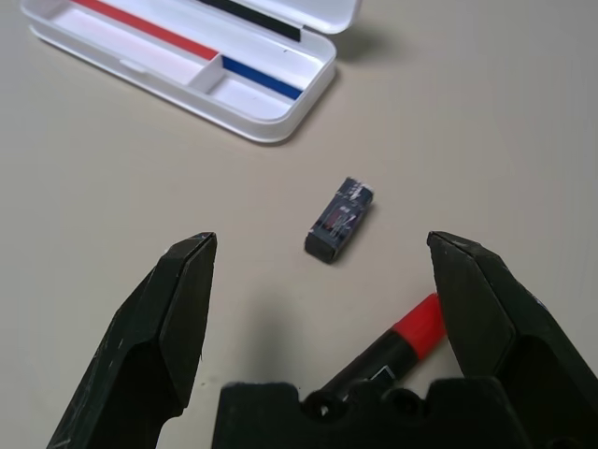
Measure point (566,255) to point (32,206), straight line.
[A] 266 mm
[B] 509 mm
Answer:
A
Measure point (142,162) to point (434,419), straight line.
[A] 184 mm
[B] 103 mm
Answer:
A
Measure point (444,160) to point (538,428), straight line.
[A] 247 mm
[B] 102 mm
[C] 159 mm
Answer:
C
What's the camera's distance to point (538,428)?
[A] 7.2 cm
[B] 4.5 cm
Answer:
A
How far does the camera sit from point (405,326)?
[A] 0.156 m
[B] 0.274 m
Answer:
A
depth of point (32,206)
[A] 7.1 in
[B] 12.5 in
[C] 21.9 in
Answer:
A
